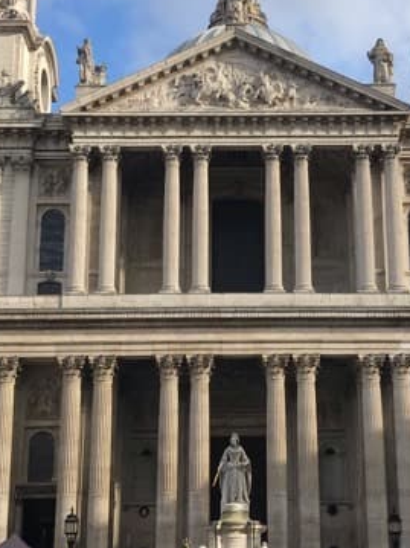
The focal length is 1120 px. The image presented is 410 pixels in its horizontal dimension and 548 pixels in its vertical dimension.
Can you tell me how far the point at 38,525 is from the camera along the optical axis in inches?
1764

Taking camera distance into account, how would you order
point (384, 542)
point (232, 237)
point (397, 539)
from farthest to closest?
point (232, 237) > point (384, 542) > point (397, 539)

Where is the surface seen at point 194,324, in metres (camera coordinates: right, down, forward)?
(-0.40, 1.95, 43.35)

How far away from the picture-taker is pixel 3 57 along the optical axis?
5169cm

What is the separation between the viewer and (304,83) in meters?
47.4

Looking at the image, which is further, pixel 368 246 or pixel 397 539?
pixel 368 246

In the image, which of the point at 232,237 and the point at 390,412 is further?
the point at 232,237

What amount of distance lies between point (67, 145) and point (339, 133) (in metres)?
11.7

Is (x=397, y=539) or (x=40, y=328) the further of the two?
(x=40, y=328)

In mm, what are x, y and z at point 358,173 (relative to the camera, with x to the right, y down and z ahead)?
(6391, -4175, 46127)

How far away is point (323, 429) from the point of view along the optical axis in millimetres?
46700

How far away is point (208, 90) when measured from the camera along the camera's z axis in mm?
47256

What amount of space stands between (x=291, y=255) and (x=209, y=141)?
6.13 meters

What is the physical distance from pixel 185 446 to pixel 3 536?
7697 millimetres

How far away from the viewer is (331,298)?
43725 mm

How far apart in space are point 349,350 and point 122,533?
12231mm

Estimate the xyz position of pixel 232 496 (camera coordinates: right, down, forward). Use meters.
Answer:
(0.86, 6.93, 34.85)

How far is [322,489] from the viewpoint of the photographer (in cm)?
4614

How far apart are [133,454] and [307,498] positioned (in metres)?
9.05

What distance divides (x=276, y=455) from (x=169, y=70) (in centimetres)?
1682

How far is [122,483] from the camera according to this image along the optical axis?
4665cm

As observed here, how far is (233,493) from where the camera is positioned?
114ft

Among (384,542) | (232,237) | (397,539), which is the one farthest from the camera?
(232,237)
